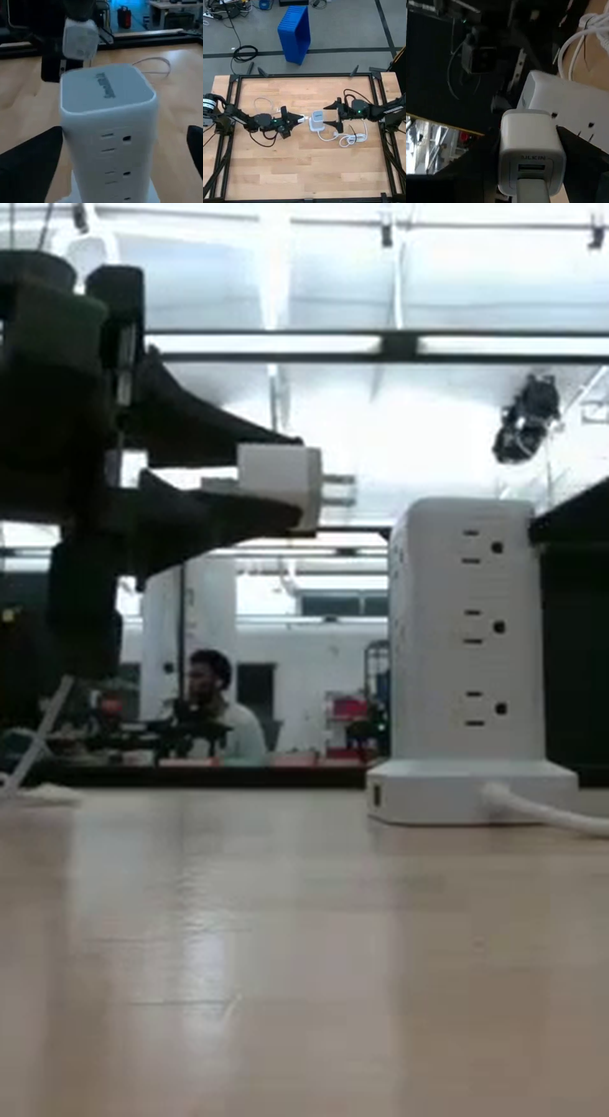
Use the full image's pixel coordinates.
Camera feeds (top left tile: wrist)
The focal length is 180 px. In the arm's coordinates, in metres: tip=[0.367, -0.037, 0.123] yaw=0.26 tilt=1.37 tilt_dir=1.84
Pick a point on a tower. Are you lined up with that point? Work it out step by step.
Tower: at (107, 113)
Going straight down, the gripper lands at: (124, 132)
Offset right in the picture: about -0.009 m
Offset up in the picture: about -0.009 m (measured in the arm's xy plane; from this camera angle, the point appears above the landing spot)
Picture right, in the arm's axes = (cos(yaw), sin(yaw)) = (cos(0.26), sin(0.26)) = (0.966, 0.257)
Picture up, in the arm's axes = (-sin(yaw), cos(yaw)) = (-0.257, 0.966)
Move = offset right * picture right + offset up * picture up = -0.009 * (0.966, 0.257) + (-0.009) * (-0.257, 0.966) = (-0.006, -0.011) m
New position = tip + move = (0.367, -0.037) + (-0.006, -0.011) = (0.361, -0.048) m
Distance to move = sqrt((-0.006)^2 + (-0.011)^2) = 0.013 m
Lined up (within 0.02 m)? 0.013 < 0.02, so yes
